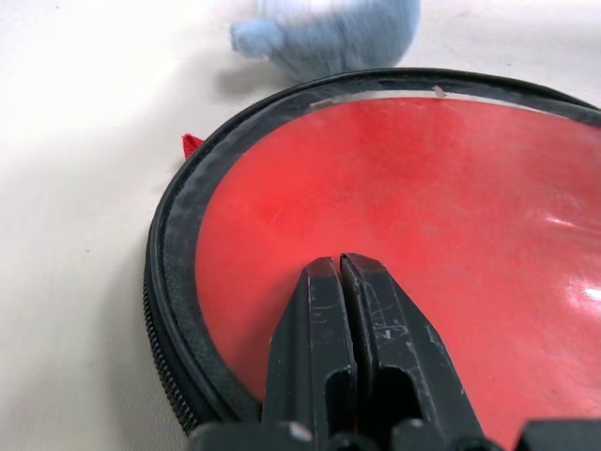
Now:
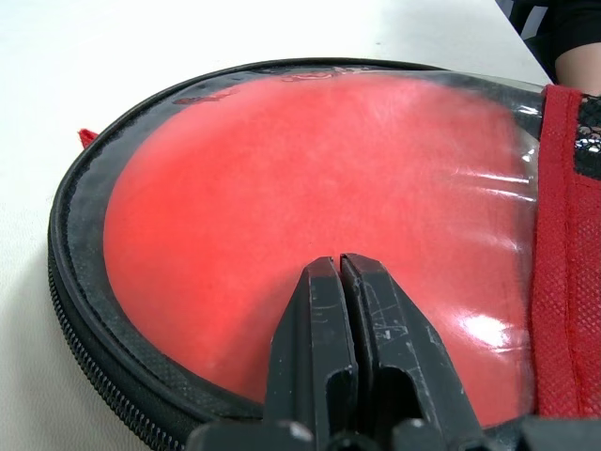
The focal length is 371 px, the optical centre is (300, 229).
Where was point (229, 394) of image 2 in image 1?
on the gripper
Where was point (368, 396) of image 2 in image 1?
on the gripper
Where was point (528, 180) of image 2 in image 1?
out of view
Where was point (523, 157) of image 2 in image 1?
out of view
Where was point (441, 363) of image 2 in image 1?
on the gripper
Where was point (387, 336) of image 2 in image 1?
on the gripper
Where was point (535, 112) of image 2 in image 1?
out of view
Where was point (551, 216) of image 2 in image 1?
out of view
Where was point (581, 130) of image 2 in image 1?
out of view
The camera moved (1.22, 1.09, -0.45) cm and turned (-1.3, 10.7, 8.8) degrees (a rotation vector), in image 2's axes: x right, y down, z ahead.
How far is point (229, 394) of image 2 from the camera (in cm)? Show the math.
Match in image 1: it moves with the camera, so can't triangulate
Depth ~ 8.5 cm
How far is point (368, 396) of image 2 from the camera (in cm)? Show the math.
Match in image 1: it moves with the camera, so can't triangulate
Depth ~ 6.3 cm
